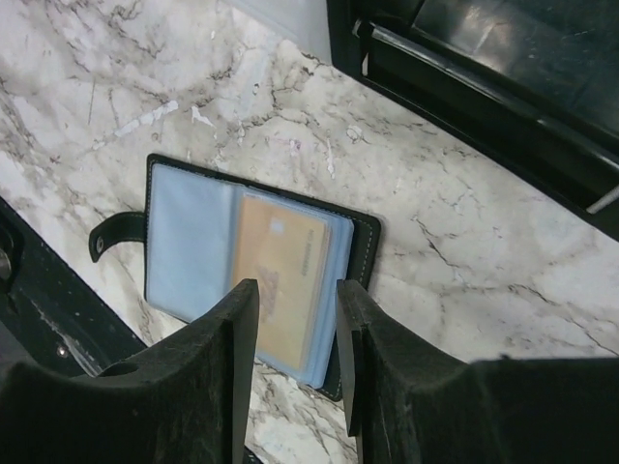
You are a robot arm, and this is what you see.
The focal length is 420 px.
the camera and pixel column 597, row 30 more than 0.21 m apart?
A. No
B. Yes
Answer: A
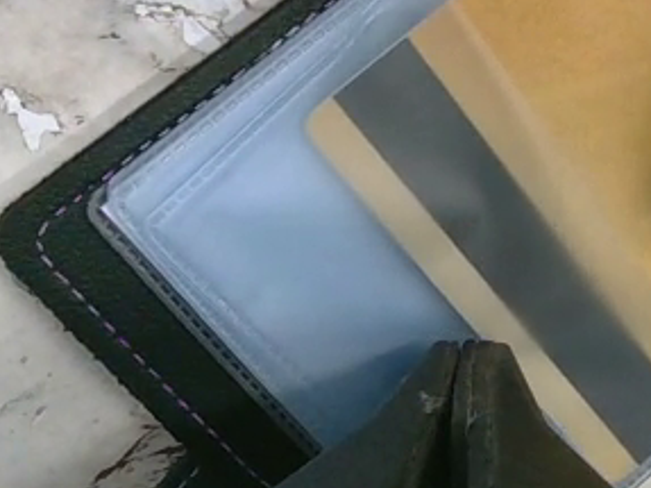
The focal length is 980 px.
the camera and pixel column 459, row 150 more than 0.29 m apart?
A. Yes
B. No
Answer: B
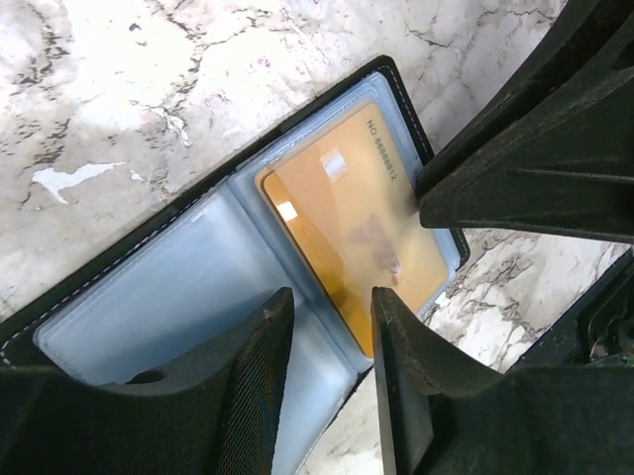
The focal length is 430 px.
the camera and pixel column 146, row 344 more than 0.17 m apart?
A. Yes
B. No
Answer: B
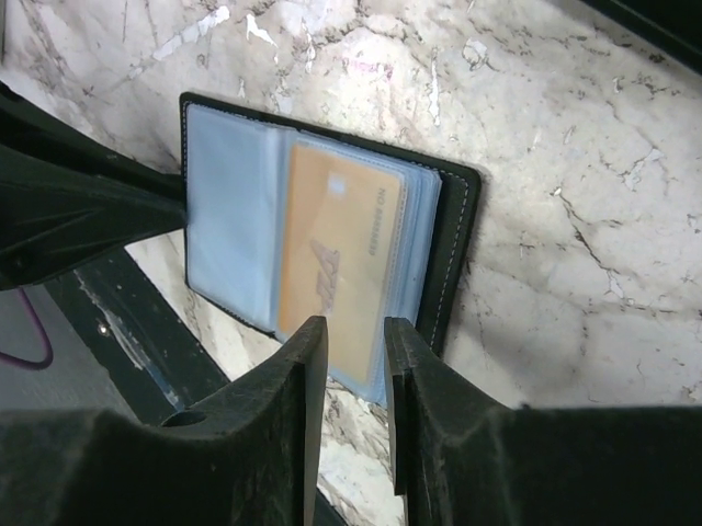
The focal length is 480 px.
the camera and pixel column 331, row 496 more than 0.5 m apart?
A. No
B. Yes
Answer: A
